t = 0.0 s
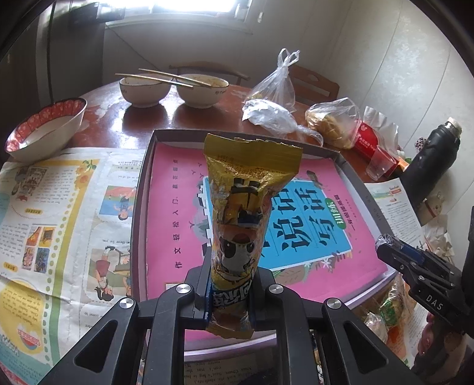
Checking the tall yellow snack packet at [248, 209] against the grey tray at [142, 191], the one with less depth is the tall yellow snack packet.
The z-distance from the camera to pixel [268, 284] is 81 millimeters.
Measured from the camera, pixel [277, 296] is 69 millimeters away.
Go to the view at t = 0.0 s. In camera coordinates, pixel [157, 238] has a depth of 145 millimeters.
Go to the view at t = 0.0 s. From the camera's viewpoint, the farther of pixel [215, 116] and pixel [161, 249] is pixel [215, 116].
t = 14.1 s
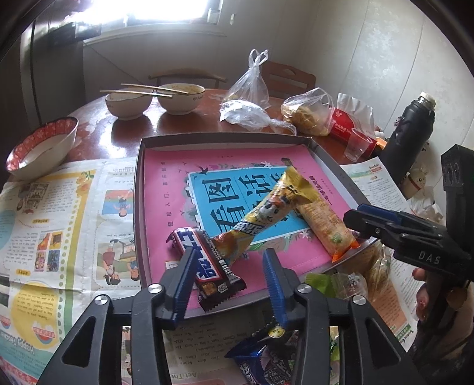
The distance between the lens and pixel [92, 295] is 114 millimeters.
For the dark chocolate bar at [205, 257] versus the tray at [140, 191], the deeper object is the tray.
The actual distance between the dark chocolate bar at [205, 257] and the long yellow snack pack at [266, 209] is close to 63 millimeters.
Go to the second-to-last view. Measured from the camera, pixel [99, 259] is 124 millimeters away.
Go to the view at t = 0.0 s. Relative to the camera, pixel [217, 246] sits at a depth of 71 millimeters.
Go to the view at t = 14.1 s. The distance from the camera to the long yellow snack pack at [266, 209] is 152 millimeters.
